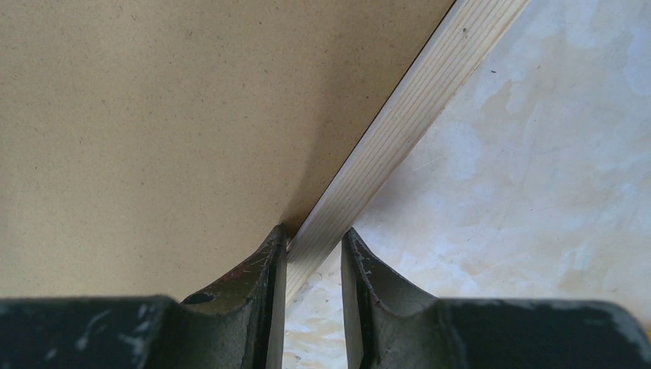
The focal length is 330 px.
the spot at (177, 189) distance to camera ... 0.15 m
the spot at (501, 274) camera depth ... 0.16 m
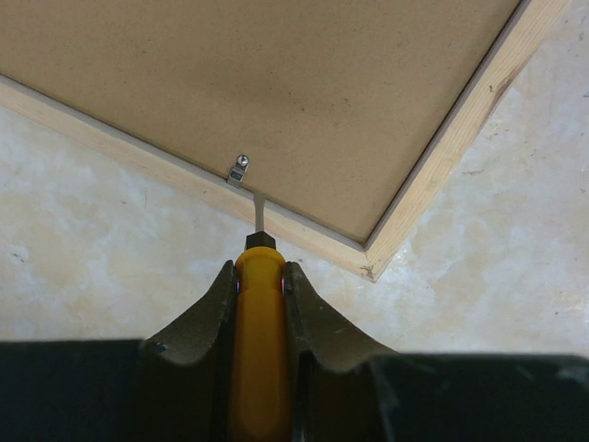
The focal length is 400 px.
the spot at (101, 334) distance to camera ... 0.31 m
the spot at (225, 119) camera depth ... 0.22 m
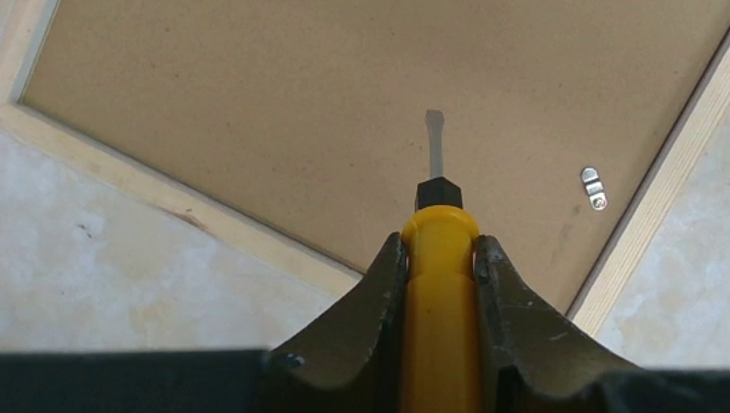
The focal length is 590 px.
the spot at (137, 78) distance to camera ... 0.32 m
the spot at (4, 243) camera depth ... 0.36 m
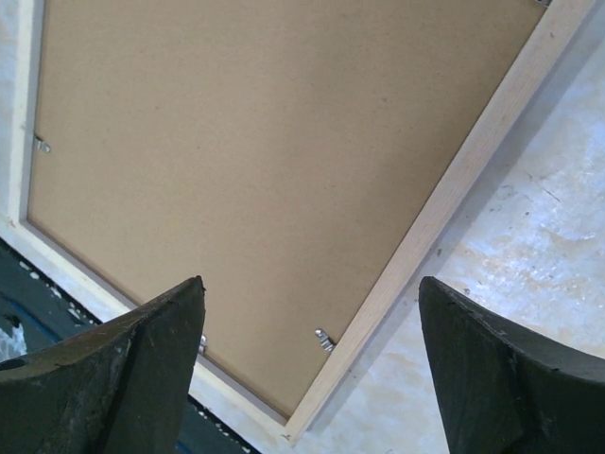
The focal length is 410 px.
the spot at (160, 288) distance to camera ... 0.34 m
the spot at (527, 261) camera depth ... 0.22 m
